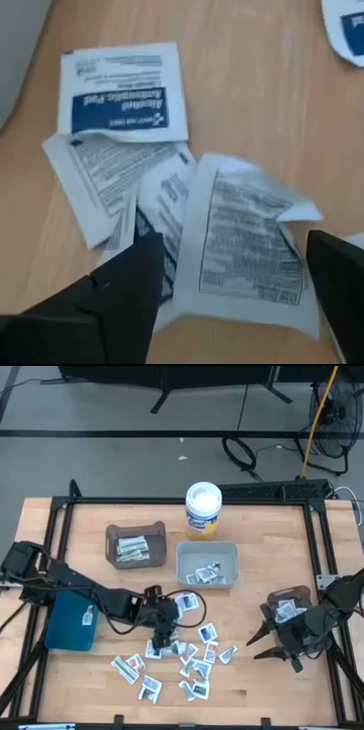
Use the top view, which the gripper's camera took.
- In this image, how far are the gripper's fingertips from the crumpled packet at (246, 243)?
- 0.6 centimetres
